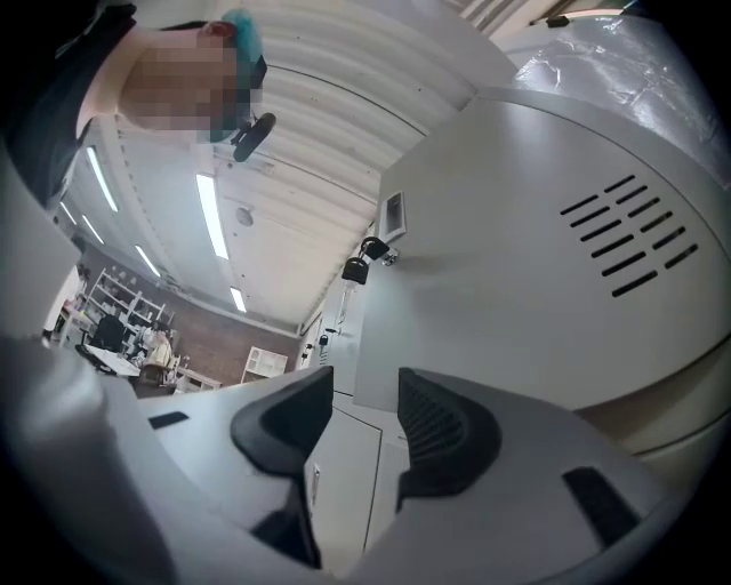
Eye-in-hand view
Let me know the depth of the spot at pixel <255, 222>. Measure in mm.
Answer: 1801
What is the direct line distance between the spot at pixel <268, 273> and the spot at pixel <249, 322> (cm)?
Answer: 250.8
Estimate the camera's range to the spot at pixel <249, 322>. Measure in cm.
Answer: 423.0
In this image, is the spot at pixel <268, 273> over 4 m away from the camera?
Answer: no
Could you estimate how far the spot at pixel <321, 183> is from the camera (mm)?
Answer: 1398
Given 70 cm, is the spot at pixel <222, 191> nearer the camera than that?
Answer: no
